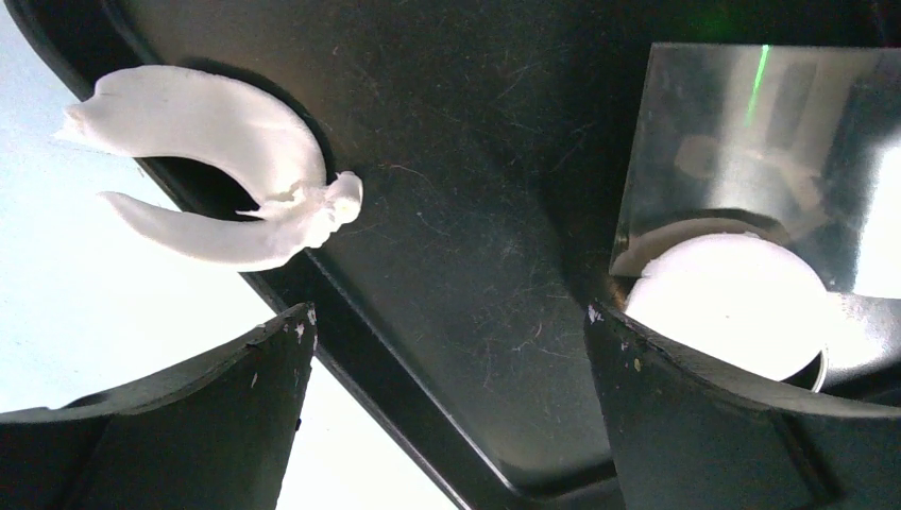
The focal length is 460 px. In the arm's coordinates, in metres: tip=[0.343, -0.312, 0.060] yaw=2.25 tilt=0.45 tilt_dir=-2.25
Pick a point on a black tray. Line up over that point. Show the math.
Black tray: pixel (468, 98)
Spot straight below the gripper: (461, 254)
Error right in the image ≈ 0.002 m
Error up in the image ≈ 0.063 m
Image right, in the arm's axes = (cos(yaw), sin(yaw)) = (cos(2.25), sin(2.25)) = (-0.628, 0.778)
Image up, in the arm's axes = (-sin(yaw), cos(yaw)) = (-0.778, -0.628)
Move = error right · image right + error up · image up = 0.002 · (-0.628, 0.778) + 0.063 · (-0.778, -0.628) = (-0.050, -0.038) m
Target = tip + move = (0.343, -0.312) + (-0.050, -0.038) = (0.293, -0.350) m
Length of the move = √((-0.050)² + (-0.038)²) = 0.063 m
Already lined up (within 0.02 m)? 0.063 ≥ 0.02, so no
